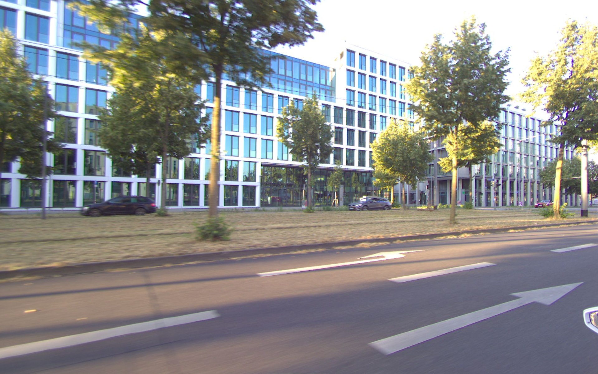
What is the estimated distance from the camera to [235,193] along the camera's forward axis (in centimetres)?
4410

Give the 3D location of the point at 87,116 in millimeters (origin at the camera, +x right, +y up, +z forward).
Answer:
(-24524, 8019, 35258)

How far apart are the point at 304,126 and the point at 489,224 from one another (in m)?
12.6

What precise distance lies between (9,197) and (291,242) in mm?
38265

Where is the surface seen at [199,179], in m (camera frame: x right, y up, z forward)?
(-13.71, 1.22, 41.20)

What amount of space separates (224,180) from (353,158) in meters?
23.9

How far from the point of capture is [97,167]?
117 ft

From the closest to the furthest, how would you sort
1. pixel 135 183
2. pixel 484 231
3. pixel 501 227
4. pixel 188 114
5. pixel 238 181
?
pixel 484 231 < pixel 501 227 < pixel 188 114 < pixel 135 183 < pixel 238 181

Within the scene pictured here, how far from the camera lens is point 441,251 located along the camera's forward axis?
7.61 meters

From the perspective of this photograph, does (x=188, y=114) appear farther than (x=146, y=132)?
Yes

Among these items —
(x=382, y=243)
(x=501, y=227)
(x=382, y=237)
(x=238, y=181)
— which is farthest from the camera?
(x=238, y=181)

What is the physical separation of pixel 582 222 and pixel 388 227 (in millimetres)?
11751

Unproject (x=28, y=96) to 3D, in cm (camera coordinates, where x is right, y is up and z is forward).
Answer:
(-1978, 644, 2222)

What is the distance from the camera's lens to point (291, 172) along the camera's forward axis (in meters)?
64.4

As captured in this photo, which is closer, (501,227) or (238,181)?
(501,227)

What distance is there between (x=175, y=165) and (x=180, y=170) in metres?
0.92

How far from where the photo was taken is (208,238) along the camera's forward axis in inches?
303

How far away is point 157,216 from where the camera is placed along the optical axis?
16.3 m

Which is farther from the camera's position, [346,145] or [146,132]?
[346,145]

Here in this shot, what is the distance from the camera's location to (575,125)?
1657 cm

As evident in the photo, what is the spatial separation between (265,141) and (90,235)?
125ft

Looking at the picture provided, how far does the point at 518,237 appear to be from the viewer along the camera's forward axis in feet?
33.2

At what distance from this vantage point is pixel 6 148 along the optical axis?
76.4 ft
